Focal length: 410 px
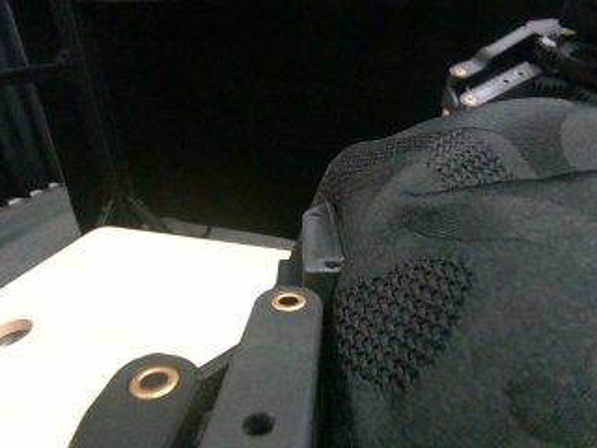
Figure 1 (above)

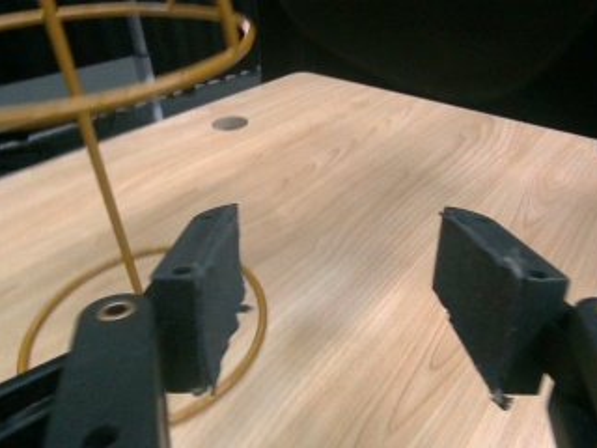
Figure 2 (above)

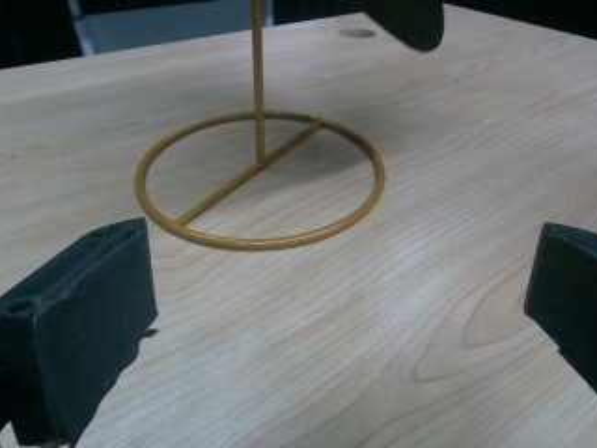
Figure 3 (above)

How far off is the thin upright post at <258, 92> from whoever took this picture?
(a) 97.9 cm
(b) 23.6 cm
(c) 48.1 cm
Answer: b
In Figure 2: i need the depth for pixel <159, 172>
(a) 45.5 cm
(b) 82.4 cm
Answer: a
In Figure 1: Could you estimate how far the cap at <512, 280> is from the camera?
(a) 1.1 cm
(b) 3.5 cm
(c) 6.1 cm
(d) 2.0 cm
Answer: c
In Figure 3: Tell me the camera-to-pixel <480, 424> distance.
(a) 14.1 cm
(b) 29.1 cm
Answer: a
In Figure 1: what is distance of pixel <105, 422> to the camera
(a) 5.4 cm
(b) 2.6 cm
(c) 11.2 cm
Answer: a
